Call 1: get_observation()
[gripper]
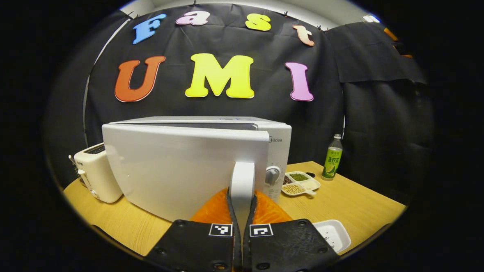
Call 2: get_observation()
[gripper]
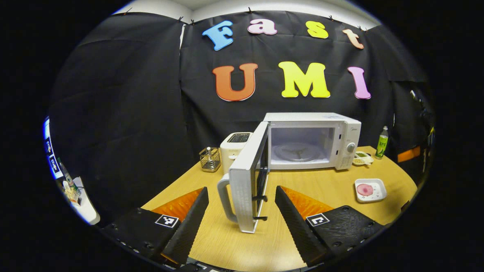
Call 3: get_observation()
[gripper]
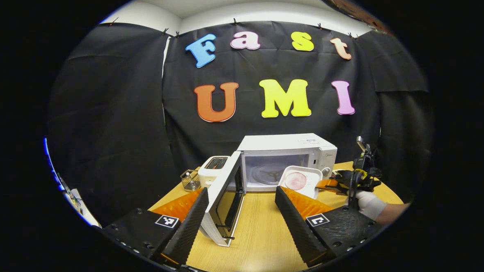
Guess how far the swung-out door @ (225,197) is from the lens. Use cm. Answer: 30.0 centimeters
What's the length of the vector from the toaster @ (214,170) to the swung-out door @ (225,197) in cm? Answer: 21.7 centimeters
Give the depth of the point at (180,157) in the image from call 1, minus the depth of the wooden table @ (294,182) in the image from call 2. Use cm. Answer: -30.1 centimeters
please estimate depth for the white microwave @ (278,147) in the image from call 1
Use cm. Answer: 24.4 centimeters
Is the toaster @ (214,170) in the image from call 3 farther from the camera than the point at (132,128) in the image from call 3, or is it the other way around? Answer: The point at (132,128) in the image from call 3
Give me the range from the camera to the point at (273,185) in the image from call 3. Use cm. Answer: 55.4 centimeters
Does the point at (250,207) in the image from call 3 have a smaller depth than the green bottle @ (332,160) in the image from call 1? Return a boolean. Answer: False
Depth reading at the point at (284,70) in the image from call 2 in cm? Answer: 75.1 centimeters
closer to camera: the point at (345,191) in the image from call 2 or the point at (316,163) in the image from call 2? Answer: The point at (345,191) in the image from call 2
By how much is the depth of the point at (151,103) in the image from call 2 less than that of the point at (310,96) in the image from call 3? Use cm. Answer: 12.9 centimeters
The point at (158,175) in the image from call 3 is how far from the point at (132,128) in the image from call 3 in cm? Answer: 41.5 centimeters
